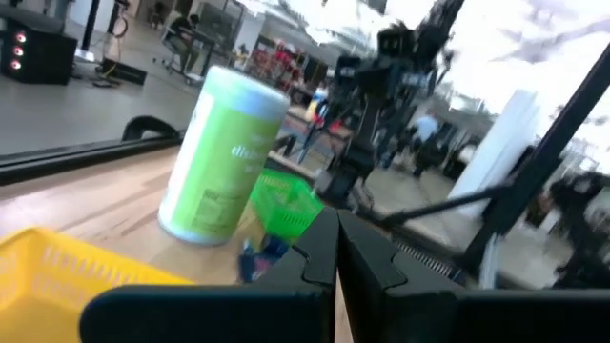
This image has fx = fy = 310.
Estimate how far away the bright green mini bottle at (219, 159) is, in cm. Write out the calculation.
Physical size: about 10.0 cm
Edge pixels: (182, 144), (258, 175)
Size in pixels = sqrt((258 - 182)^2 + (175 - 144)^2) = 82 px
Depth = focal length * physical size / size in pixels = 310 * 10.0 / 82 = 37.8 cm
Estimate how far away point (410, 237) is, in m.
0.79
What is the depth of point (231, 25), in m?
5.07
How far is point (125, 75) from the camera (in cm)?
445.1
